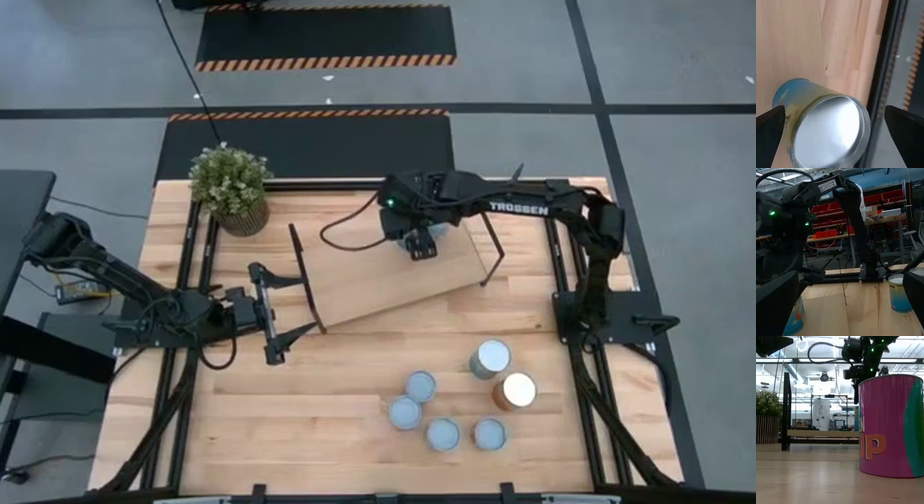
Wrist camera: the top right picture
Input: The blue can at [824, 121]: lateral and vertical shift needed to align the TCP, in metres?
Output: left: 0.009 m, then down: 0.019 m
Input: What is the forward (approach-axis) distance from the jaw tips to the blue can at [824, 121], in metres?
Output: 0.014 m
